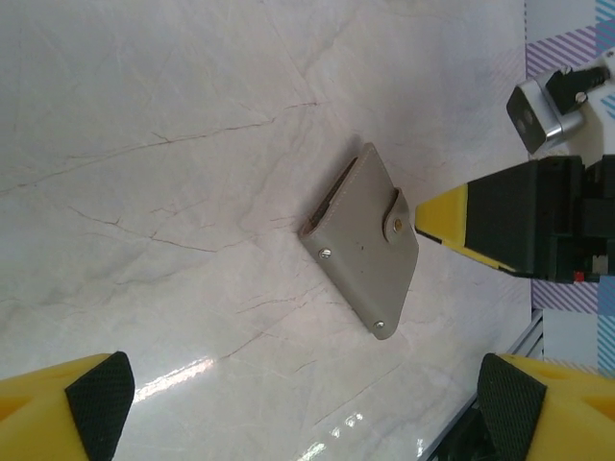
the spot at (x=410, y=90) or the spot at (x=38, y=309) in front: The spot at (x=38, y=309).
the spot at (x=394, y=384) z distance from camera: 29 centimeters.
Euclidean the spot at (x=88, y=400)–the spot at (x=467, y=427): 40 centimeters.
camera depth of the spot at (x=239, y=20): 18 centimeters.
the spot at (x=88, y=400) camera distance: 8 centimeters.
